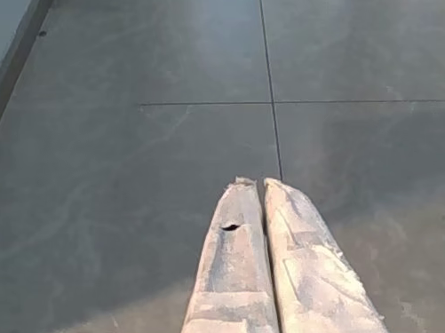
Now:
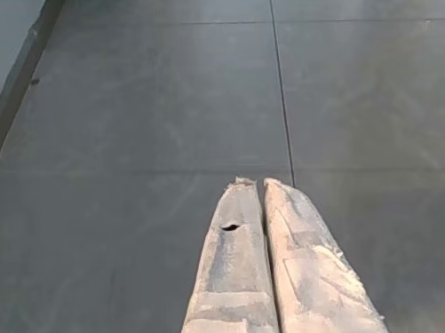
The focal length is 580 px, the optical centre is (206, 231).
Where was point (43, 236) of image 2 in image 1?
[54, 154]
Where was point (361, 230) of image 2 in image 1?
[332, 148]
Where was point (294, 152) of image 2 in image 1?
[275, 88]
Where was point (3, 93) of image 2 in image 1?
[16, 38]
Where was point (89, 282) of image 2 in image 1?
[95, 188]
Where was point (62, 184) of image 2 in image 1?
[70, 113]
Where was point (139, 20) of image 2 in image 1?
out of view
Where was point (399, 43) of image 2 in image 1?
[372, 2]
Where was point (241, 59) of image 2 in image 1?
[229, 14]
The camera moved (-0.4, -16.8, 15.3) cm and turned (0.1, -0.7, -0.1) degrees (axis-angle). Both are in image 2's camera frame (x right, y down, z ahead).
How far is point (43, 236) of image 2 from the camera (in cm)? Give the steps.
Match in image 1: (54, 154)
Lens distortion: small
With the camera's turn undone = (54, 154) rotated by (-0.1, 0.7, 0.1) degrees = (62, 155)
Parallax in y = 155 - 236 = -81 px
Pixels from centre = 155 - 231 = -76 px
Depth = (focal length * move down - pixels from centre * move ahead) / parallax = (580 * (-16.8) - (-76) * 15.3) / (-81) = (-9744 - (-1162.8)) / (-81) = -8581.2 / (-81) = 105.9 cm
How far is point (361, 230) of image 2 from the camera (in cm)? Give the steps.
Match in image 1: (332, 148)
Lens distortion: small
With the camera's turn undone = (332, 148) rotated by (-0.1, 0.7, 0.1) degrees = (340, 149)
Parallax in y = 149 - 230 = -81 px
Pixels from centre = 149 - 231 = -82 px
Depth = (focal length * move down - pixels from centre * move ahead) / parallax = (580 * (-16.8) - (-82) * 15.3) / (-81) = (-9744 - (-1254.6)) / (-81) = -8489.4 / (-81) = 104.8 cm
